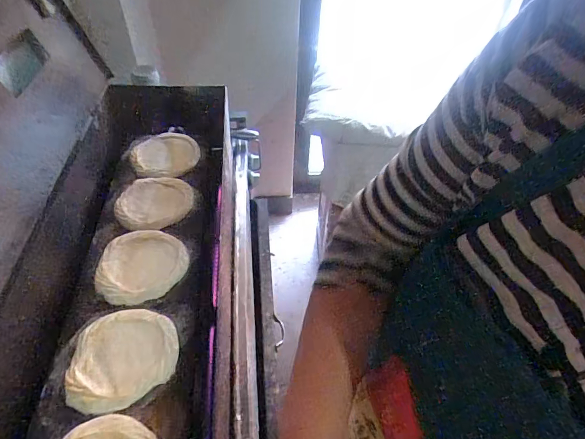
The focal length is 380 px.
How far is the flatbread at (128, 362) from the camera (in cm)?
52.6
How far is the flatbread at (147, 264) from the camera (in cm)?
63.1
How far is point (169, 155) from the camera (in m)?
0.833
